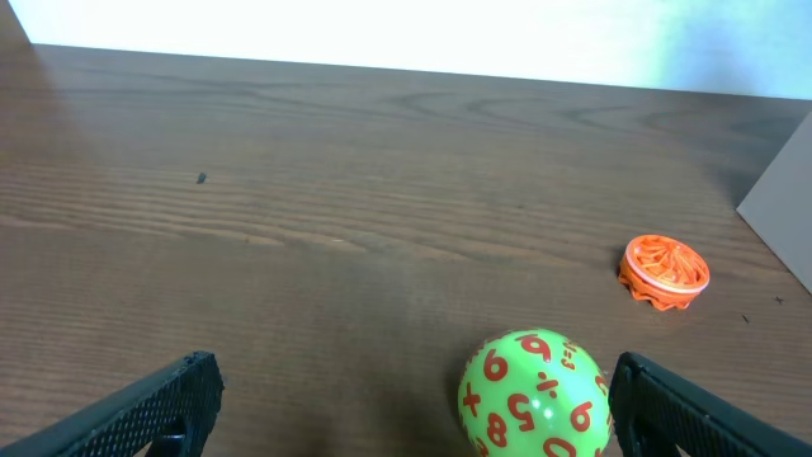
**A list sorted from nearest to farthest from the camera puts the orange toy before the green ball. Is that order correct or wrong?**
wrong

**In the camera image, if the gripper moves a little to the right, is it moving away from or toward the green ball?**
toward

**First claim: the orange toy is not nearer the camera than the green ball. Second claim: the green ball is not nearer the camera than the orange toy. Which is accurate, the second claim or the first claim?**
the first claim

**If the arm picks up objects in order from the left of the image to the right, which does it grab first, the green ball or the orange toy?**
the green ball

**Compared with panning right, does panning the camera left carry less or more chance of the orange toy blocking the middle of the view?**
less

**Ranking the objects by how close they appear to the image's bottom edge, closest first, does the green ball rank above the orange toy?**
yes

